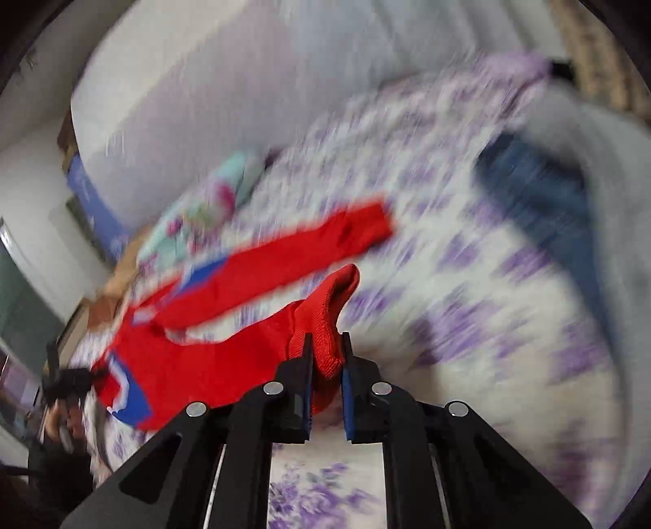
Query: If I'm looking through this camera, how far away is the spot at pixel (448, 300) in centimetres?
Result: Close to 18.7 cm.
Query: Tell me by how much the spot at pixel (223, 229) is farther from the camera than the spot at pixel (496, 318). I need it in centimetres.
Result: Around 43.7 cm deeper.
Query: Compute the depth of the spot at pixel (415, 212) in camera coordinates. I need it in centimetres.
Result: Roughly 29.4 cm.
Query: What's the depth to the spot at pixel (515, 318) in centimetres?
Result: The camera is 14.5 cm from the spot at pixel (515, 318).
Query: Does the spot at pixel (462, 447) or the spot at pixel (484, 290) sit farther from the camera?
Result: The spot at pixel (484, 290) is deeper.
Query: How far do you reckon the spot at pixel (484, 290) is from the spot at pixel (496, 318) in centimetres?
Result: About 3.0 cm apart.
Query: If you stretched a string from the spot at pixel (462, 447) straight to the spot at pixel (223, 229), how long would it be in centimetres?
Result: It's about 64.2 cm.
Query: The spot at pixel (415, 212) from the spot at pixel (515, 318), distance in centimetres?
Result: They're about 18.8 cm apart.
